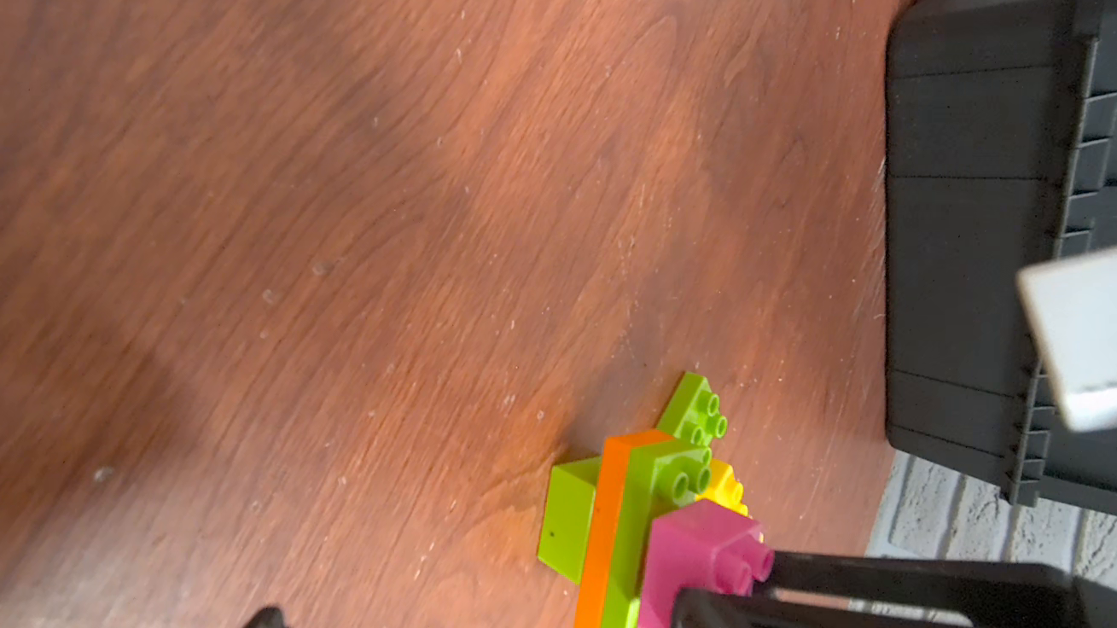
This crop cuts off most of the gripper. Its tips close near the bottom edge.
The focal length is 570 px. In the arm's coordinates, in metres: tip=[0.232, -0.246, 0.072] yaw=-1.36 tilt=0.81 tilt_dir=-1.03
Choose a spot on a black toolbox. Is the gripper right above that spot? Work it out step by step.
Black toolbox: at (1108, 47)
Where the gripper would land: (317, 480)
Error right in the picture: about 0.390 m
Error up in the picture: about 0.119 m
Picture right, in the arm's axes = (cos(yaw), sin(yaw)) = (cos(-1.36), sin(-1.36)) = (0.209, -0.978)
Picture up, in the arm's axes = (-sin(yaw), cos(yaw)) = (0.978, 0.209)
Move = error right * picture right + error up * picture up = 0.390 * (0.209, -0.978) + 0.119 * (0.978, 0.209) = (0.198, -0.357) m
Target = tip + move = (0.232, -0.246) + (0.198, -0.357) = (0.430, -0.603) m
Length of the move = sqrt(0.198^2 + (-0.357)^2) = 0.408 m
Lined up (within 0.02 m)? 0.408 >= 0.02, so no
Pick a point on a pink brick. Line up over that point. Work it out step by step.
Pink brick: at (705, 551)
Where the gripper would land: (317, 480)
Error right in the picture: about 0.088 m
Error up in the picture: about -0.034 m
Picture right, in the arm's axes = (cos(yaw), sin(yaw)) = (cos(-1.36), sin(-1.36)) = (0.209, -0.978)
Picture up, in the arm's axes = (-sin(yaw), cos(yaw)) = (0.978, 0.209)
Move = error right * picture right + error up * picture up = 0.088 * (0.209, -0.978) + (-0.034) * (0.978, 0.209) = (-0.015, -0.093) m
Target = tip + move = (0.232, -0.246) + (-0.015, -0.093) = (0.217, -0.339) m
Length of the move = sqrt((-0.015)^2 + (-0.093)^2) = 0.094 m
Lined up already (within 0.02 m)? 0.094 >= 0.02, so no
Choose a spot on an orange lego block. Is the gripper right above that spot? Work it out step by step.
Orange lego block: at (613, 459)
Where the gripper would land: (317, 480)
Error right in the picture: about 0.087 m
Error up in the picture: about -0.019 m (measured in the arm's xy plane; from this camera angle, the point appears above the landing spot)
Picture right, in the arm's axes = (cos(yaw), sin(yaw)) = (cos(-1.36), sin(-1.36)) = (0.209, -0.978)
Picture up, in the arm's axes = (-sin(yaw), cos(yaw)) = (0.978, 0.209)
Move = error right * picture right + error up * picture up = 0.087 * (0.209, -0.978) + (-0.019) * (0.978, 0.209) = (0.000, -0.089) m
Target = tip + move = (0.232, -0.246) + (0.000, -0.089) = (0.232, -0.335) m
Length of the move = sqrt(0.000^2 + (-0.089)^2) = 0.089 m
Lined up (within 0.02 m)? 0.089 >= 0.02, so no
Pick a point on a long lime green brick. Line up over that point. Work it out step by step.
Long lime green brick: at (693, 420)
Where the gripper would land: (317, 480)
Error right in the picture: about 0.163 m
Error up in the picture: about -0.034 m (measured in the arm's xy plane; from this camera angle, the point appears above the landing spot)
Picture right, in the arm's axes = (cos(yaw), sin(yaw)) = (cos(-1.36), sin(-1.36)) = (0.209, -0.978)
Picture up, in the arm's axes = (-sin(yaw), cos(yaw)) = (0.978, 0.209)
Move = error right * picture right + error up * picture up = 0.163 * (0.209, -0.978) + (-0.034) * (0.978, 0.209) = (0.001, -0.167) m
Target = tip + move = (0.232, -0.246) + (0.001, -0.167) = (0.233, -0.413) m
Length of the move = sqrt(0.001^2 + (-0.167)^2) = 0.167 m
Lined up already (within 0.02 m)? 0.167 >= 0.02, so no
